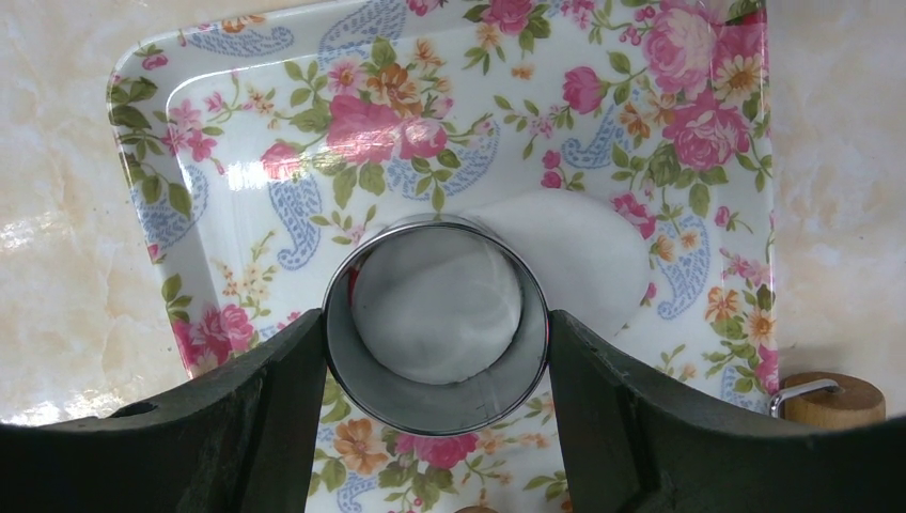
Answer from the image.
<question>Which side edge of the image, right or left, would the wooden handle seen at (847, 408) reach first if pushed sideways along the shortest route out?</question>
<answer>right</answer>
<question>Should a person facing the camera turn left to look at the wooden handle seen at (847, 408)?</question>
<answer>yes</answer>
